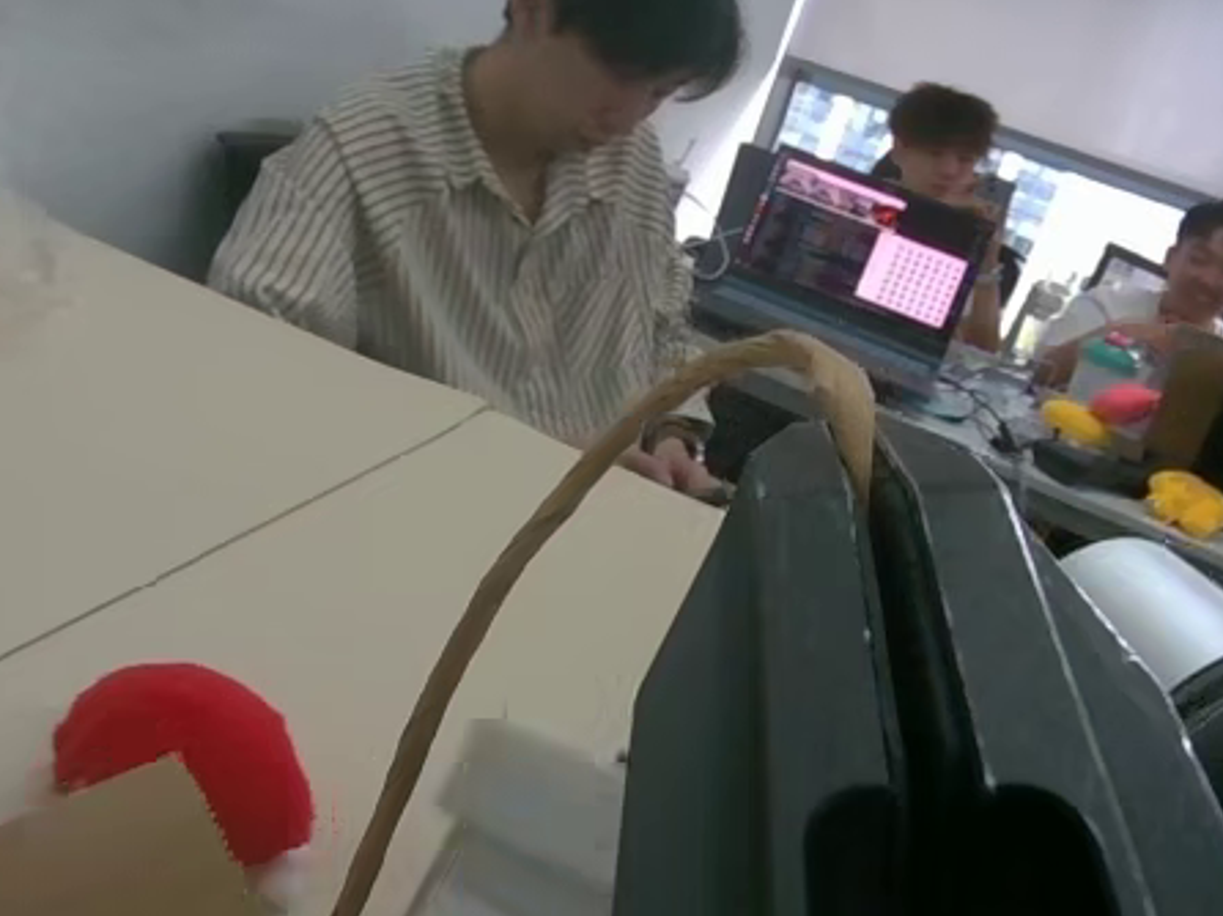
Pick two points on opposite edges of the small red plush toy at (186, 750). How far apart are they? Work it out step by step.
Physical span ≈ 7.3 cm
Opposite edges: (72, 704), (311, 801)
Span in pixels = √((311 − 72)² + (801 − 704)²) = 258 px
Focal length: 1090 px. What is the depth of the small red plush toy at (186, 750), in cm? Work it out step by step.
Distance from the camera = focal length × physical span / span in pixels = 1090 × 7.3 / 258 = 30.8 cm
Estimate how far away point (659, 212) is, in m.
1.17
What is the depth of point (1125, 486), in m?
1.20
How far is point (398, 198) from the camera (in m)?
0.97
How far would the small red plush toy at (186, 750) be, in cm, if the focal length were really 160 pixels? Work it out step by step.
Distance from the camera = focal length × physical span / span in pixels = 160 × 7.3 / 258 = 4.5 cm
